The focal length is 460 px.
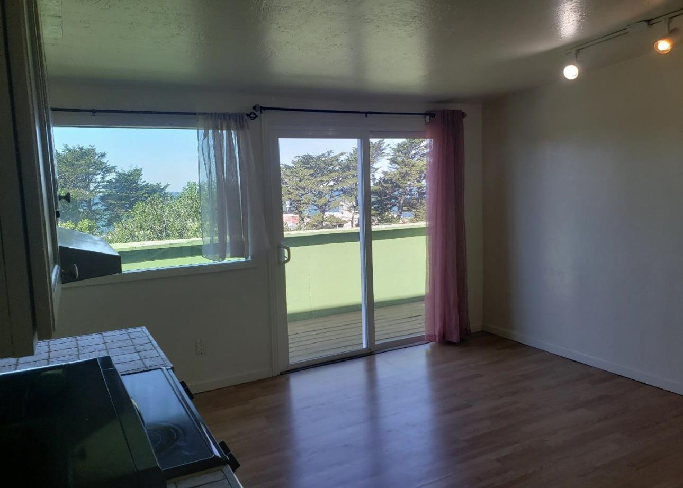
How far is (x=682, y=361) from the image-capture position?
3062mm

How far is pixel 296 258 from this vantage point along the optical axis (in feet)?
12.7

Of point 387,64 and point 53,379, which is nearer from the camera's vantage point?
point 53,379

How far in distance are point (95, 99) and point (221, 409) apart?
226 centimetres

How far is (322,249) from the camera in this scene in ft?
13.0

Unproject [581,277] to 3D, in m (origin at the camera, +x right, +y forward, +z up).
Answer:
(1.92, 3.70, -0.27)

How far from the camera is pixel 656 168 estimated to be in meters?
3.10

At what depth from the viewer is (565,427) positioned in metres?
2.79

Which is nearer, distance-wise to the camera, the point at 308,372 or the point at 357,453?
the point at 357,453

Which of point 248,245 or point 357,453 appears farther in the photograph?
point 248,245

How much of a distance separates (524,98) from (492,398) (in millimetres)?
2545

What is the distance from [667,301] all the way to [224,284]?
10.3ft

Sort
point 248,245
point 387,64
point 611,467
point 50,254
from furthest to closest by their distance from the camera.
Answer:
point 248,245 > point 387,64 > point 611,467 > point 50,254

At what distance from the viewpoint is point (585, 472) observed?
7.72ft

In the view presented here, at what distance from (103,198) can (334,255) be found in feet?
6.04

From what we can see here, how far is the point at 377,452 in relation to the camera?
2.61 metres

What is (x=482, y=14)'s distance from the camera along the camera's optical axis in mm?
2070

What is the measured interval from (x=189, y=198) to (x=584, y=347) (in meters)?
3.32

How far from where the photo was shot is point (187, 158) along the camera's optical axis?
3.42 m

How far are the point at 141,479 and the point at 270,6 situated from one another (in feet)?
5.80

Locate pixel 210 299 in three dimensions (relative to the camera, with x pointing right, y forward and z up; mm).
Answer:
(-993, 3521, -421)

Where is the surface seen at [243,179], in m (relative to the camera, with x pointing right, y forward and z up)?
(-0.73, 3.45, 0.48)

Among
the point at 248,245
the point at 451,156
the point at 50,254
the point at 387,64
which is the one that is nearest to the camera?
the point at 50,254
